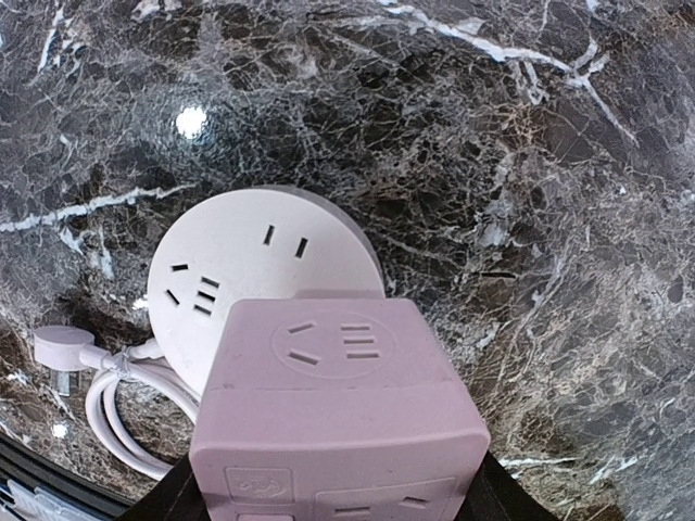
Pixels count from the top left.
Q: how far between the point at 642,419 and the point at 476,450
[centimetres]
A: 22.2
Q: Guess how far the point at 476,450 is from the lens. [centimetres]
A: 6.6
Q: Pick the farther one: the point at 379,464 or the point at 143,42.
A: point at 143,42
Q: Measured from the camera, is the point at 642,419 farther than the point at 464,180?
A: Yes
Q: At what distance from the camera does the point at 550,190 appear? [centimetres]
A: 15.1
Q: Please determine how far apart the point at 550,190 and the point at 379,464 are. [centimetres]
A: 14.4
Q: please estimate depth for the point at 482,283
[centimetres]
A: 16.3
